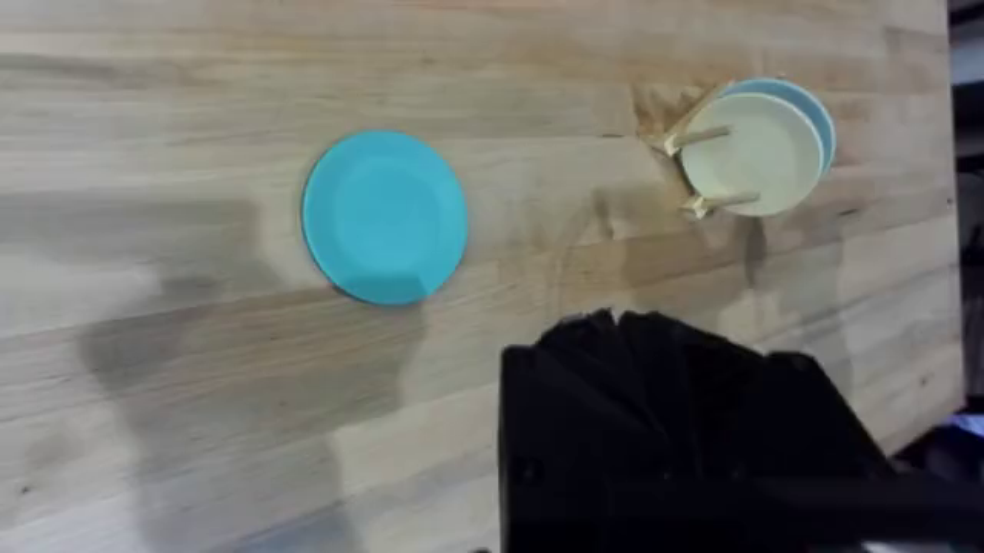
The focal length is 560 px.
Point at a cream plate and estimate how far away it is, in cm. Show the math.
Location: (755, 146)
Endpoints: (751, 94), (751, 214)
Size in pixels = 214 - 94 = 120 px
True size ≈ 10.8 cm
Depth = focal length × true size / size in pixels = 560 × 10.8 / 120 = 50.4 cm
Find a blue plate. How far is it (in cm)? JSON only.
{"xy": [812, 114], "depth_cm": 45.2}
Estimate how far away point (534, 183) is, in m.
0.443
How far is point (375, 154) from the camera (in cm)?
36.7
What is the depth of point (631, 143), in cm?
50.0
